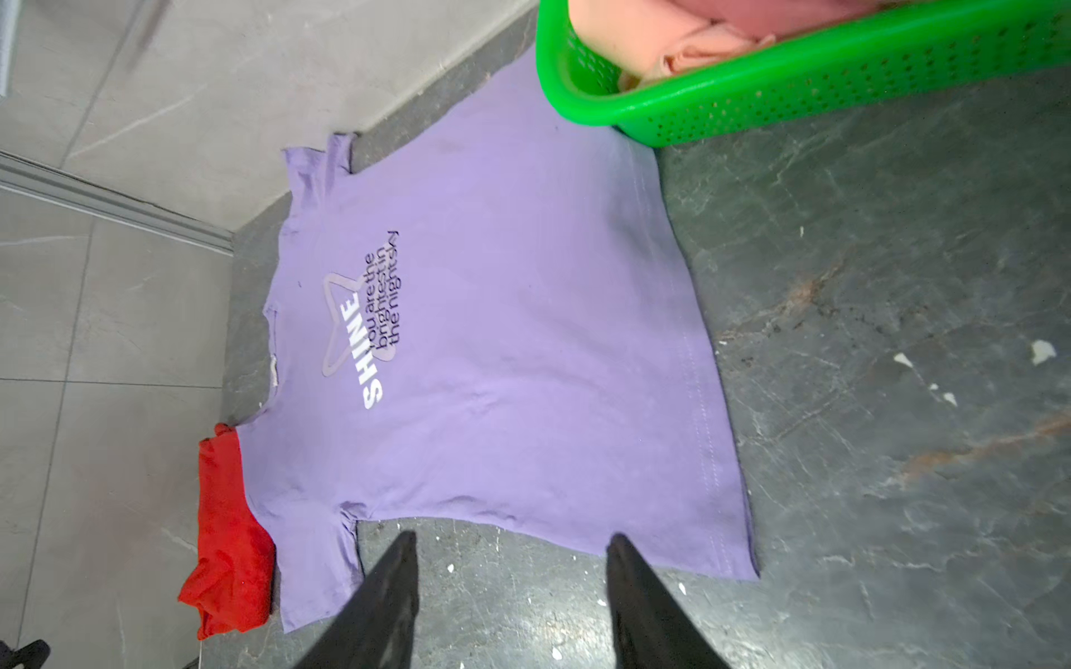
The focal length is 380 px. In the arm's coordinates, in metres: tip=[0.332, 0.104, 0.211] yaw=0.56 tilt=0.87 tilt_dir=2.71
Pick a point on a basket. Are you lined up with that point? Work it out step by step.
Basket: pixel (678, 107)
Where the gripper would land if lowered straight down: (665, 468)
Offset right in the image ≈ 0.041 m
Offset up in the image ≈ 0.183 m
Image right, in the arm's axes = (cos(yaw), sin(yaw)) = (cos(0.56), sin(0.56)) = (0.847, 0.531)
Image up, in the arm's axes = (-sin(yaw), cos(yaw)) = (-0.531, 0.847)
Move = offset right × image right + offset up × image up = 0.041 × (0.847, 0.531) + 0.183 × (-0.531, 0.847) = (-0.062, 0.177) m
Target = tip + move = (0.332, 0.104) + (-0.062, 0.177) = (0.270, 0.281) m
Distance to move = √((-0.062)² + 0.177²) = 0.188 m
Lined up (within 0.02 m)? 0.188 ≥ 0.02, so no
